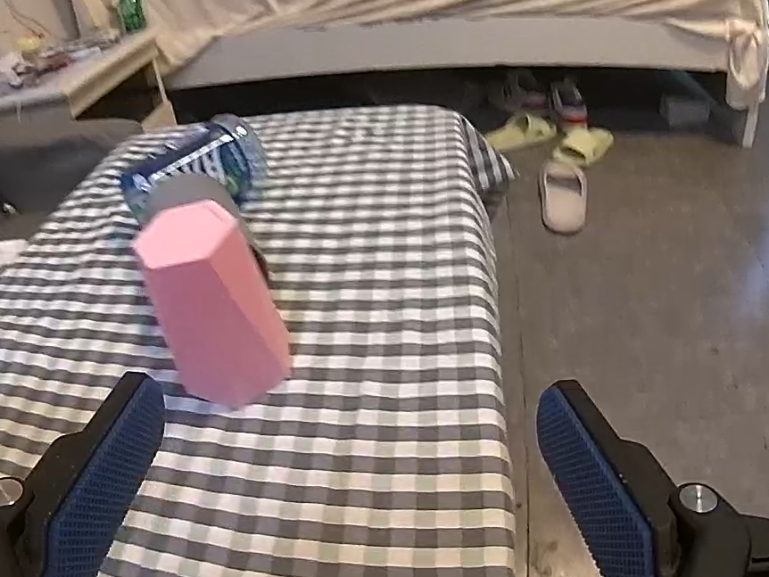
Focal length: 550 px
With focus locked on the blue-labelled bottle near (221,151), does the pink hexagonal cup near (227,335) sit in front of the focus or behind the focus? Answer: in front of the focus
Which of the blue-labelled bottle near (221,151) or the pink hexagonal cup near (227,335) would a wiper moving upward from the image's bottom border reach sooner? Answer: the pink hexagonal cup
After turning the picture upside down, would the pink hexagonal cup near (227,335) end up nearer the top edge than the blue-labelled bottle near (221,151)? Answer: yes
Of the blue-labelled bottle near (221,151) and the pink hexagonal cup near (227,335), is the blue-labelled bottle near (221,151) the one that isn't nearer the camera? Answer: yes
